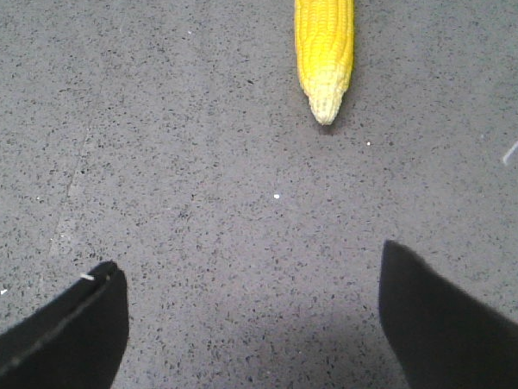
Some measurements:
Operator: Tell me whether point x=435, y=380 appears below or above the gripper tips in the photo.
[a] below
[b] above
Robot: [a]
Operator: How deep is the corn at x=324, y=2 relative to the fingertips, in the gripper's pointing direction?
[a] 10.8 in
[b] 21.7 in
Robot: [a]
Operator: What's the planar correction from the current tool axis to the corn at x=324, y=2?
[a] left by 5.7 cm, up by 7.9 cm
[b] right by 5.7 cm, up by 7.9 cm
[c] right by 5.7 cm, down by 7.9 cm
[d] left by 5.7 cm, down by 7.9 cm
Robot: [b]
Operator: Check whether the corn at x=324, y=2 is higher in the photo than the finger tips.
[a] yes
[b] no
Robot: [a]
